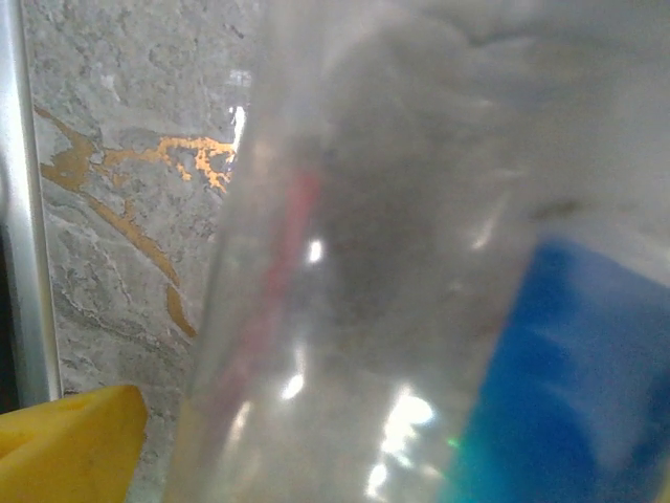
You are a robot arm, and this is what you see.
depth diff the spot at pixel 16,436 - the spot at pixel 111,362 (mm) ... -31
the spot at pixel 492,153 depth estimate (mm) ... 82
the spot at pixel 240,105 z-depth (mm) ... 83
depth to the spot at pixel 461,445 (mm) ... 95
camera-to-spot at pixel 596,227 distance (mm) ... 80
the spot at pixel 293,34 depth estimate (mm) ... 80
